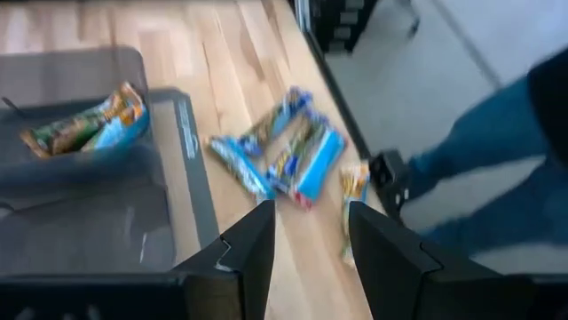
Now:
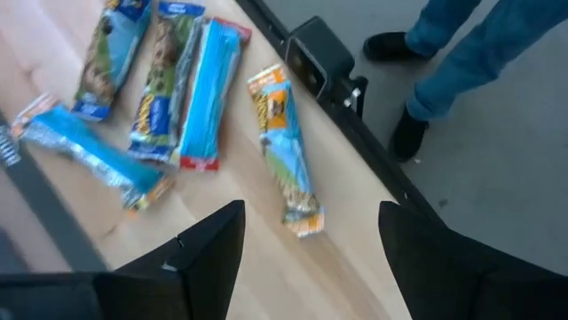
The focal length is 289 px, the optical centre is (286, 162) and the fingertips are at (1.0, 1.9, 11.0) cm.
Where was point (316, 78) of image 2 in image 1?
[386, 179]
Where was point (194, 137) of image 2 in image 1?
[308, 184]
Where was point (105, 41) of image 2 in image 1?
[275, 116]
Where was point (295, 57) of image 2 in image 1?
[377, 164]
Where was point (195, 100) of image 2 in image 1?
[312, 165]
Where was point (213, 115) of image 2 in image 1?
[321, 176]
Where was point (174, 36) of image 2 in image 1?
[311, 128]
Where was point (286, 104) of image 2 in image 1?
[363, 186]
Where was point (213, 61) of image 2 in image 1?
[328, 150]
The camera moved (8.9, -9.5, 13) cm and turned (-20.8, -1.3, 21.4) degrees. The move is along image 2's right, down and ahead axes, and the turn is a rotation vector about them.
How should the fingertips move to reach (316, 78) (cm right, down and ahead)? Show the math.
Same point in image 1: (386, 179)
Lens distortion: small
With the camera's turn undone = (386, 179) rotated by (20.8, 1.3, -21.4) degrees = (379, 30)
Disparity in x = 379 - 316 = 63 px
Pixels from centre = 379 - 286 = 93 px
Depth = (focal length × move right - pixels from centre × move ahead) / disparity = (289 × 8.9 - 93 × 13) / 63 = (2572.1 - 1209) / 63 = 1363.1 / 63 = 21.6 cm
Right of the camera = (x - centre x) × depth / focal length = (316 - 286) × 21.6 / 289 = 2.2 cm
Down from the camera = (y - centre y) × depth / focal length = (78 - 162) × 21.6 / 289 = -6.3 cm
From the fingertips = (right, down, depth) - fingertips = (2.2, -6.3, 21.6) - (1.0, 1.9, 11.0) = (1.2, -8.2, 10.6) cm
Between the fingers? no
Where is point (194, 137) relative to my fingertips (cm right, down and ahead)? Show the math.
Same point in image 1: (308, 184)
Lens distortion: small
With the camera's turn undone = (308, 184) rotated by (20.8, 1.3, -21.4) degrees = (302, 68)
Disparity in x = 302 - 194 = 108 px
Pixels from centre = 302 - 286 = 16 px
Depth = (focal length × move right - pixels from centre × move ahead) / disparity = (289 × 8.9 - 16 × 13) / 108 = (2572.1 - 208) / 108 = 2364.1 / 108 = 21.9 cm
Right of the camera = (x - centre x) × depth / focal length = (194 - 286) × 21.9 / 289 = -7.0 cm
Down from the camera = (y - centre y) × depth / focal length = (137 - 162) × 21.9 / 289 = -1.9 cm
From the fingertips = (right, down, depth) - fingertips = (-7.0, -1.9, 21.9) - (1.0, 1.9, 11.0) = (-8.0, -3.8, 10.9) cm
Between the fingers? no
